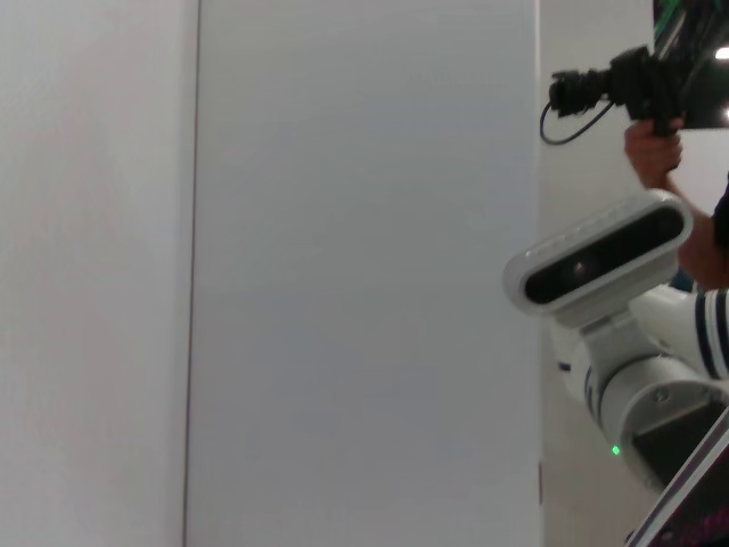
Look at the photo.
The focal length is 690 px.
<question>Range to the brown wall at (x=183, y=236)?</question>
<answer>No brown wall in this image</answer>
